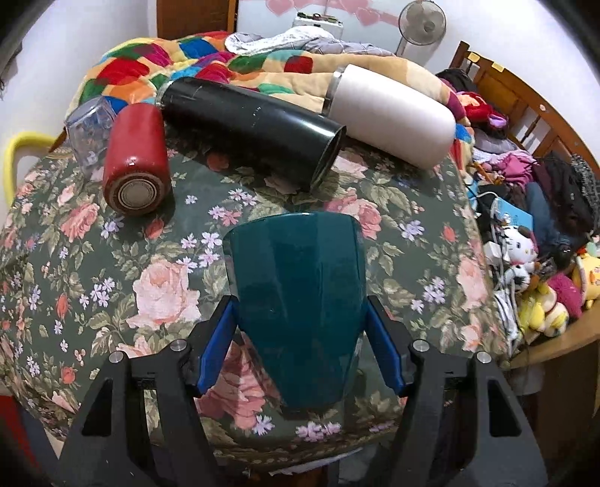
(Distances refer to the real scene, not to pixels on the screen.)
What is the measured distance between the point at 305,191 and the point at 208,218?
0.279 ft

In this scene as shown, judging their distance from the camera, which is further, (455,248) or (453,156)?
(453,156)

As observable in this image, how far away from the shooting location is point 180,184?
0.19 metres

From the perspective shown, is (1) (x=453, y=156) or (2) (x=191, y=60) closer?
(1) (x=453, y=156)

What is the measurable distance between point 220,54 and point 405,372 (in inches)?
33.72

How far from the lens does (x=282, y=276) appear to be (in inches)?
3.40

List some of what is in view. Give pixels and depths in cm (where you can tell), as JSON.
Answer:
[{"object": "dark teal cup", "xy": [300, 296], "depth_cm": 8.6}, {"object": "clear glass", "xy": [88, 125]}, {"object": "floral tablecloth", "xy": [412, 262], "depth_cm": 18.2}, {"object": "black flask", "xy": [255, 123], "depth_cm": 15.8}, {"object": "white flask", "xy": [390, 116], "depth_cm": 19.0}, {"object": "red flask", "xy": [137, 157], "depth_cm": 12.8}]

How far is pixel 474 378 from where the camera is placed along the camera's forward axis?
5.1 centimetres

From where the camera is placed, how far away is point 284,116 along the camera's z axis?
0.16 meters

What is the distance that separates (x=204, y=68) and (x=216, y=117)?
511 millimetres

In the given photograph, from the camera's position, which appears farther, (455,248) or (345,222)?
(455,248)

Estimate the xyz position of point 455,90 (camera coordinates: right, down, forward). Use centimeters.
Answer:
(82.4, -80.8, 81.9)

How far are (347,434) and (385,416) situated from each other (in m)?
0.03

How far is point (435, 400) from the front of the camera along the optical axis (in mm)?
46

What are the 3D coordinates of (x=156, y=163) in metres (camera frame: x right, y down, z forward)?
(-0.106, -0.058, 0.139)

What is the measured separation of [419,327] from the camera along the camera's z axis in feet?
0.51

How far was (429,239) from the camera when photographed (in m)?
0.20

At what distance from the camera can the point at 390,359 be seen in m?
0.07
